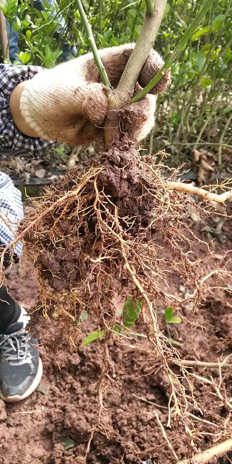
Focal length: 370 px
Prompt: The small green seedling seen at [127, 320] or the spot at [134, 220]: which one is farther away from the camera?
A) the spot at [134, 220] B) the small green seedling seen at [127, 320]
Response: B

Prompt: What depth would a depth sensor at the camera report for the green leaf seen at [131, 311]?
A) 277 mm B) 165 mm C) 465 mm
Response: C

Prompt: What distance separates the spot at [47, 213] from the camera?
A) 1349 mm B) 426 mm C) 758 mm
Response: B

